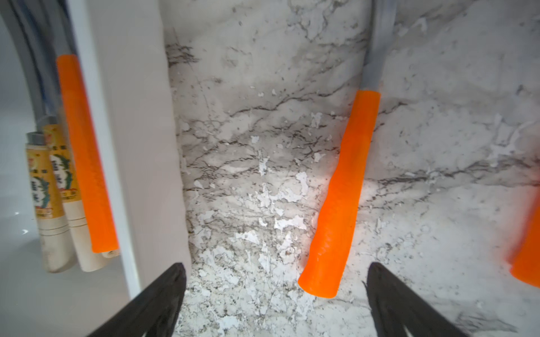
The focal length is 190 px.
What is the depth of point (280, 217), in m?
0.16
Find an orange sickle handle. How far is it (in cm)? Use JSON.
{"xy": [319, 279], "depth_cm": 14.4}
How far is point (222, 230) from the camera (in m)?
0.17
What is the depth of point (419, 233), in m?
0.14
